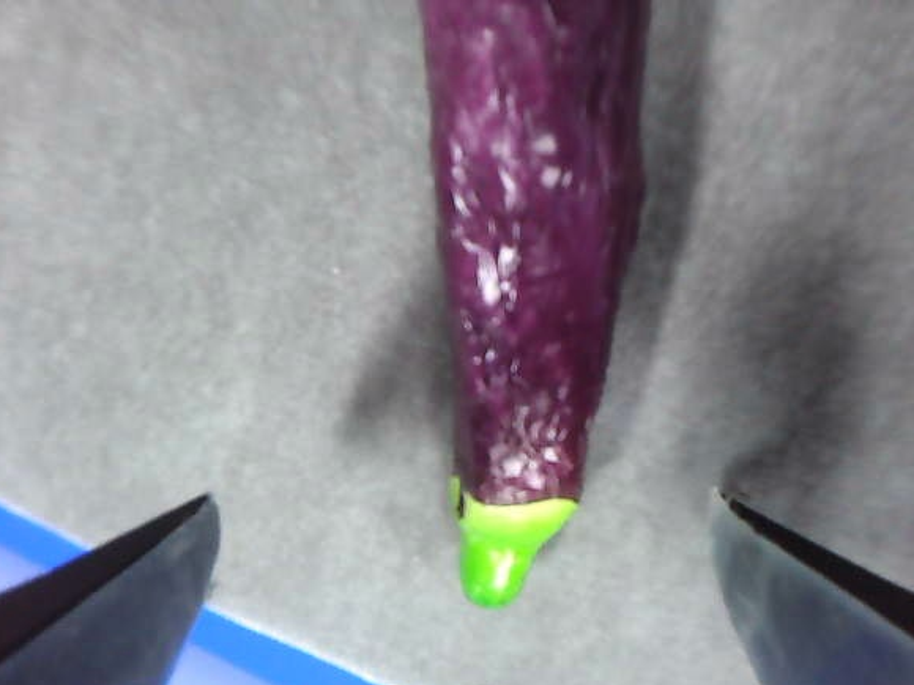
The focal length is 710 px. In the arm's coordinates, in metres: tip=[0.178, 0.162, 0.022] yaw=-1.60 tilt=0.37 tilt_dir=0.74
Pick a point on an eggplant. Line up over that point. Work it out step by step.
Eggplant: pixel (535, 79)
Going straight down, the gripper lands at: (472, 513)
Gap right in the picture: about 0.014 m
Gap up in the picture: about 0.071 m
Picture right, in the arm's axes = (cos(yaw), sin(yaw)) = (cos(-1.60), sin(-1.60)) = (-0.029, -1.000)
Picture up, in the arm's axes = (-sin(yaw), cos(yaw)) = (1.000, -0.029)
Move = gap right * picture right + gap up * picture up = 0.014 * (-0.029, -1.000) + 0.071 * (1.000, -0.029) = (0.071, -0.016) m
Goal = tip + move = (0.178, 0.162) + (0.071, -0.016) = (0.249, 0.146) m
Distance to move = sqrt(0.071^2 + (-0.016)^2) = 0.073 m
Lined up before moving (within 0.02 m)? 0.073 >= 0.02, so no
